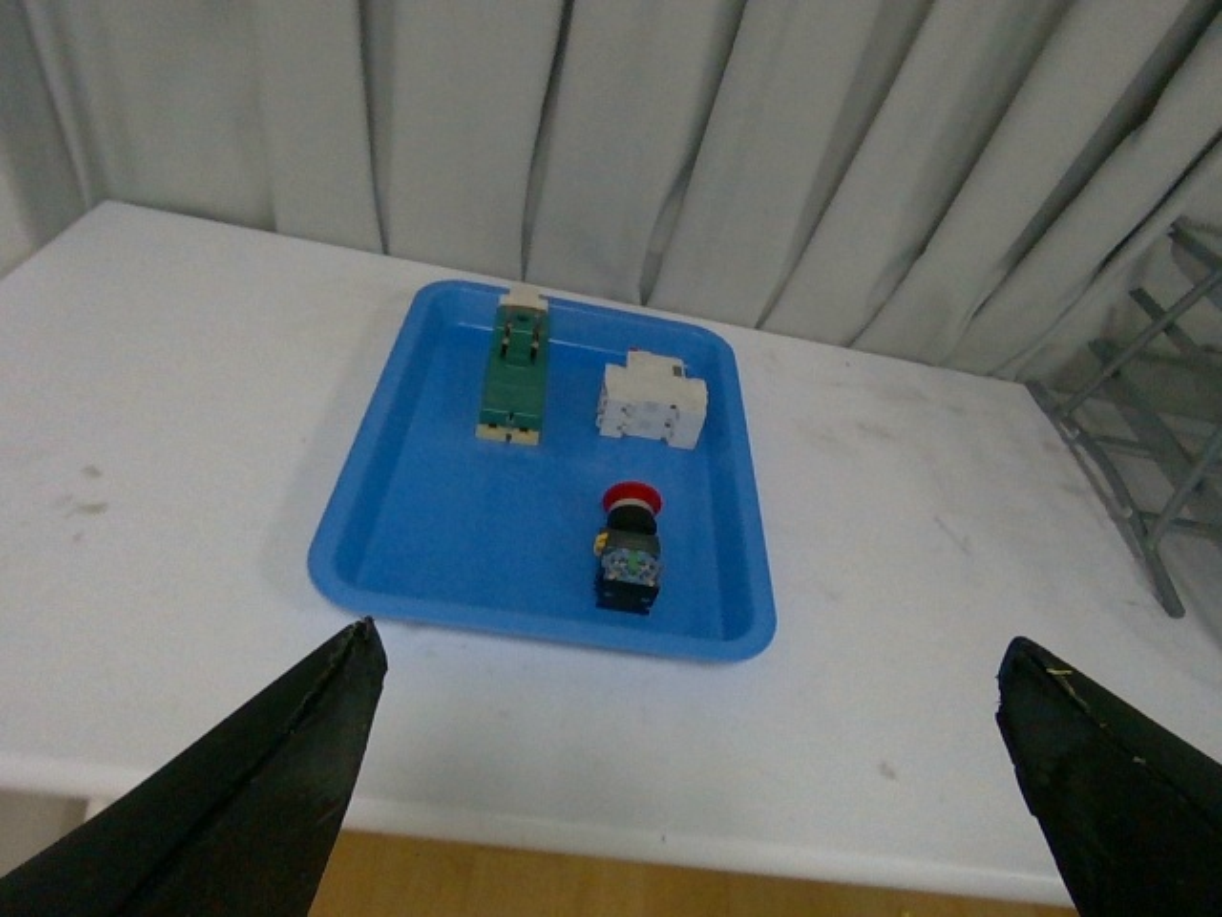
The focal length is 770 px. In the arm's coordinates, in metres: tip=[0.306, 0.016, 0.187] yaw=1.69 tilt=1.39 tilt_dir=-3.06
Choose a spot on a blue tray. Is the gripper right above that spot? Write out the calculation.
Blue tray: pixel (400, 547)
Going straight down, the gripper lands: below the picture
Error right in the picture ≈ -0.078 m
Error up in the picture ≈ 0.250 m
Picture right, in the arm's axes = (cos(yaw), sin(yaw)) = (cos(1.69), sin(1.69)) = (-0.119, 0.993)
Picture up, in the arm's axes = (-sin(yaw), cos(yaw)) = (-0.993, -0.119)
Move = error right × picture right + error up × picture up = -0.078 × (-0.119, 0.993) + 0.250 × (-0.993, -0.119) = (-0.239, -0.107) m
Target = tip + move = (0.306, 0.016) + (-0.239, -0.107) = (0.067, -0.091) m
Length of the move = √((-0.239)² + (-0.107)²) = 0.262 m
Lined up (within 0.02 m)? 0.262 ≥ 0.02, so no
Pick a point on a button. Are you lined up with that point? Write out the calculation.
Button: pixel (629, 551)
Going straight down, the gripper lands: below the picture
Error right in the picture ≈ 0.055 m
Error up in the picture ≈ 0.245 m
Picture right, in the arm's axes = (cos(yaw), sin(yaw)) = (cos(1.69), sin(1.69)) = (-0.119, 0.993)
Picture up, in the arm's axes = (-sin(yaw), cos(yaw)) = (-0.993, -0.119)
Move = error right × picture right + error up × picture up = 0.055 × (-0.119, 0.993) + 0.245 × (-0.993, -0.119) = (-0.250, 0.025) m
Target = tip + move = (0.306, 0.016) + (-0.250, 0.025) = (0.056, 0.041) m
Length of the move = √((-0.250)² + 0.025²) = 0.251 m
Lined up (within 0.02 m)? 0.251 ≥ 0.02, so no
